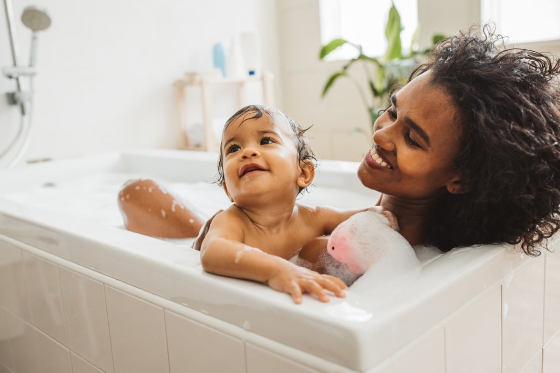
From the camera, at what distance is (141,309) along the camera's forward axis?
86 cm

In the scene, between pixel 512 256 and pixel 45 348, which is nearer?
pixel 512 256

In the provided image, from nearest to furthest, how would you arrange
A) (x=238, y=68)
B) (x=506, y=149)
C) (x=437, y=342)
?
(x=437, y=342)
(x=506, y=149)
(x=238, y=68)

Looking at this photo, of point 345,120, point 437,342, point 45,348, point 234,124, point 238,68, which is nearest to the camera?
point 437,342

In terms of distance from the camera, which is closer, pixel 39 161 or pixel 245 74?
pixel 39 161

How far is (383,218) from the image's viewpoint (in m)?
0.97

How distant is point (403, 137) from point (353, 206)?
24.9 inches

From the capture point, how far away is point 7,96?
7.91ft

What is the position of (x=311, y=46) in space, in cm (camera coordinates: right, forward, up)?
(23, 374, 102)

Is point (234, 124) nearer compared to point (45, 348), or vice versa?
point (234, 124)

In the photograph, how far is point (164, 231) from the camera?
4.74ft

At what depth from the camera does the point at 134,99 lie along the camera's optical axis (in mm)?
2953

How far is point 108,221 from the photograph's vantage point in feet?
5.48

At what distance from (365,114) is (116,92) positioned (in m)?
1.61

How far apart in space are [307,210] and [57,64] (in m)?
2.06

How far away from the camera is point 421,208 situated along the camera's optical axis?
3.28 ft

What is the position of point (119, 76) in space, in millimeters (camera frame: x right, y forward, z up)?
(-902, 2881, 619)

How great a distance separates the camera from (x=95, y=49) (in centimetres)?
276

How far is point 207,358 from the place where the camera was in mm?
743

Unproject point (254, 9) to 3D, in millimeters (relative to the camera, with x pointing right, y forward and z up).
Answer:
(-182, 3670, 1266)

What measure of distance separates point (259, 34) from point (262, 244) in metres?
3.02

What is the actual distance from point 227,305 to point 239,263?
0.06 metres

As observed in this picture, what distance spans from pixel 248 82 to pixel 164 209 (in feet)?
6.86
